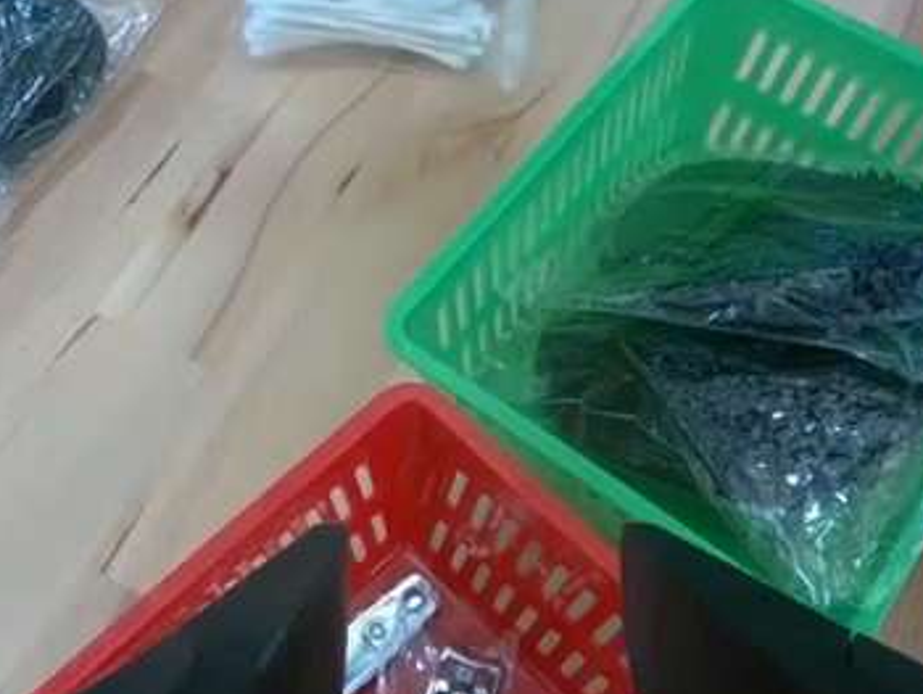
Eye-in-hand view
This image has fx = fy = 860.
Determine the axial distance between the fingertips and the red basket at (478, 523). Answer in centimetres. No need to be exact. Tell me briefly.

7 cm more.

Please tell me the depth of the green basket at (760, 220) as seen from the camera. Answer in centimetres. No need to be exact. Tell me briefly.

Around 21 cm.

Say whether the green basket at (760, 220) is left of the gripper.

no

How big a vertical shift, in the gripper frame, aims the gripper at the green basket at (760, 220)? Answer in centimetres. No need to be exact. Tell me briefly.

The green basket at (760, 220) is 3 cm up.

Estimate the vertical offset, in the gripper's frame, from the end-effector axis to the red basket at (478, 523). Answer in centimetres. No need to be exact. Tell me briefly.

It's 3 cm down.

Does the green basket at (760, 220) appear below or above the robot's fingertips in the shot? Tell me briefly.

In the shot, the green basket at (760, 220) is above the robot's fingertips.

